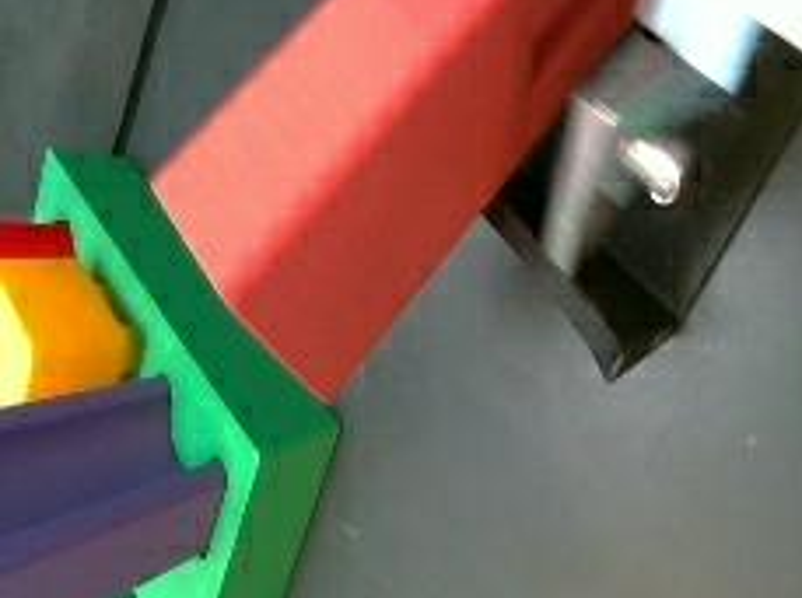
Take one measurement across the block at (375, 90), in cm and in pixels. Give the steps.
Physical size ≈ 5.9 cm
Edges: (298, 29), (499, 187)
Size in pixels = √((499 - 298)² + (187 - 29)²) = 256 px
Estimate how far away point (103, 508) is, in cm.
19.7
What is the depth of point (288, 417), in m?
0.252
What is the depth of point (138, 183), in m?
0.353
